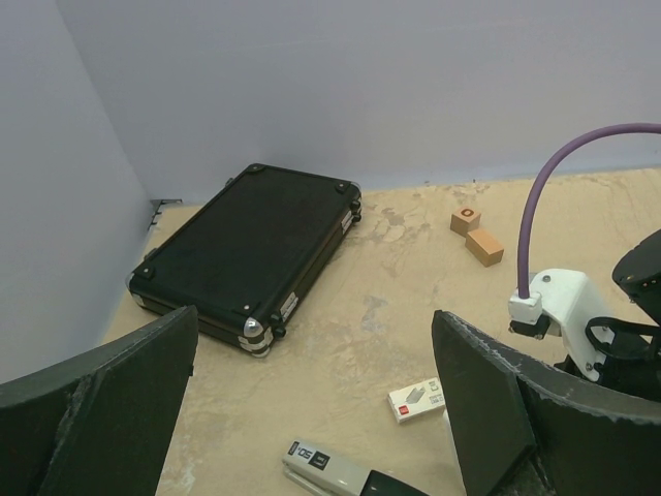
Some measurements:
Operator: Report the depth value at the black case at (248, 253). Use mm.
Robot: 515 mm from the camera.
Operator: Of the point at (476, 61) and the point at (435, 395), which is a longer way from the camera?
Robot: The point at (476, 61) is further.
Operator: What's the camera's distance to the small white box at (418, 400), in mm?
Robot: 402 mm or so.
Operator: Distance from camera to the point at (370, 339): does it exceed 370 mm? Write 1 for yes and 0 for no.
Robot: 1
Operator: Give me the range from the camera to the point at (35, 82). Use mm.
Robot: Somewhere near 491 mm.
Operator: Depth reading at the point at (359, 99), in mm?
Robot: Somewhere near 628 mm.
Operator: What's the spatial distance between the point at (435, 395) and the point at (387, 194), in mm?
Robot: 370 mm or so.
